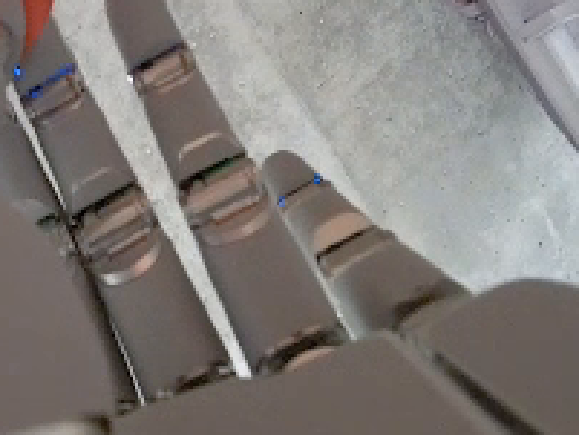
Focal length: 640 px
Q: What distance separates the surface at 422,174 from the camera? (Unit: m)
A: I'd estimate 0.866 metres.
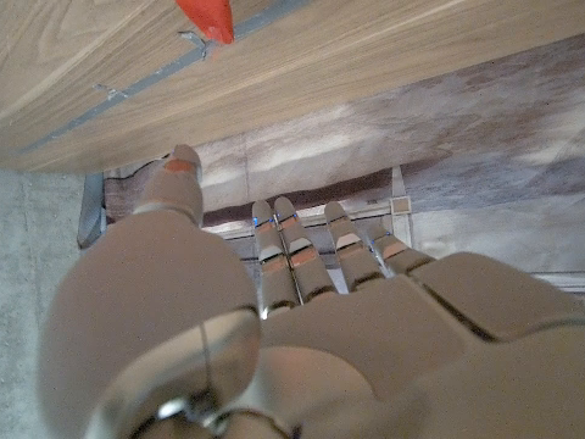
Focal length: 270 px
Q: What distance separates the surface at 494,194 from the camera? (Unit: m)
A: I'd estimate 0.384 metres.
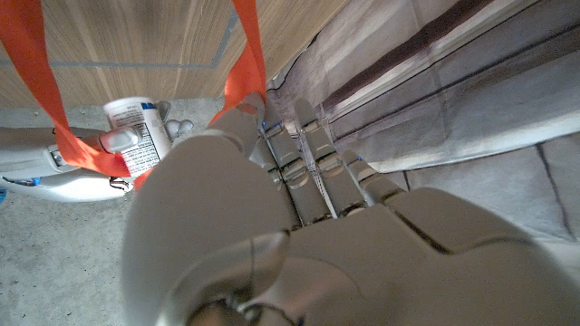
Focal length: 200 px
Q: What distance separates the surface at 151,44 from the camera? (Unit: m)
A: I'd estimate 0.443 metres.
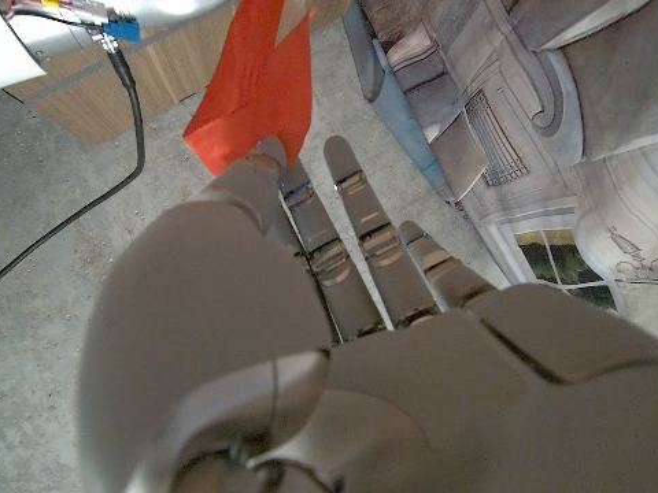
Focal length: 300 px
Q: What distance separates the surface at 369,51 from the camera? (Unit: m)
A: I'd estimate 0.846 metres.
